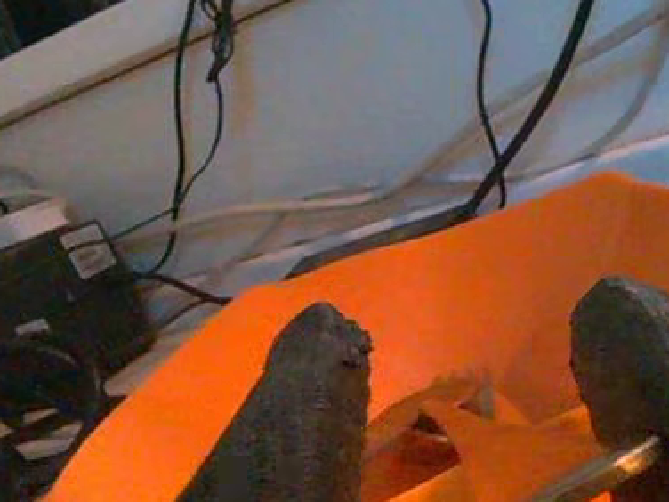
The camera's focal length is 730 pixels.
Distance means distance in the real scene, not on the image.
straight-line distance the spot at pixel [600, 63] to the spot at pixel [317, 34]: 187 mm.
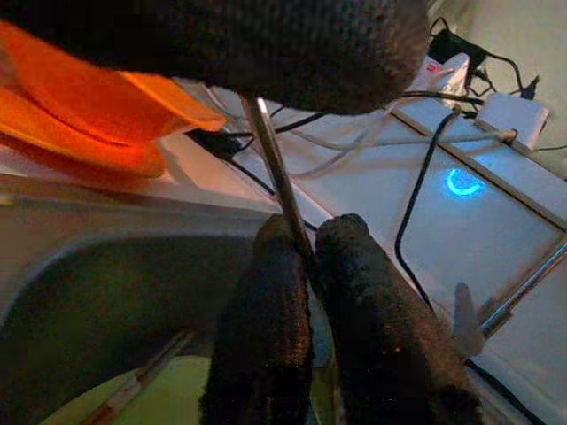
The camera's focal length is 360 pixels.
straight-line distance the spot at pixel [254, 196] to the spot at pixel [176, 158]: 124 mm.
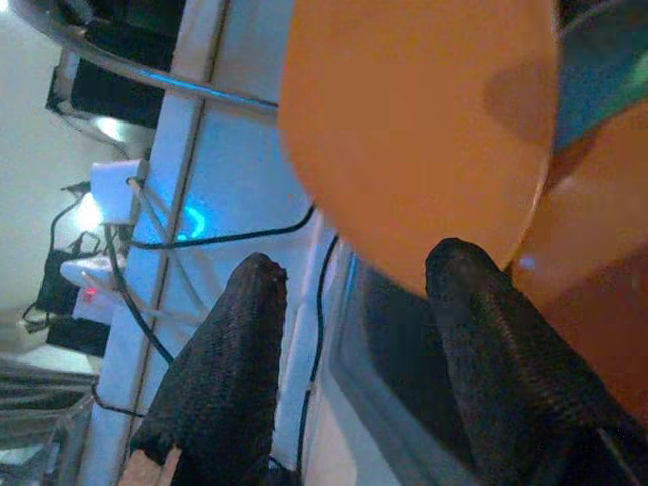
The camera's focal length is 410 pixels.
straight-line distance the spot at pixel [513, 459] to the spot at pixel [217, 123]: 483 mm.
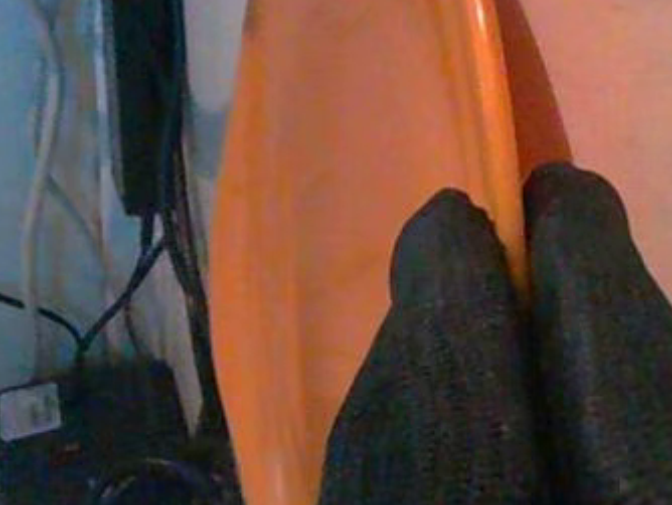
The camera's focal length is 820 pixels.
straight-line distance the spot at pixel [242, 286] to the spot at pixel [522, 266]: 210 mm.
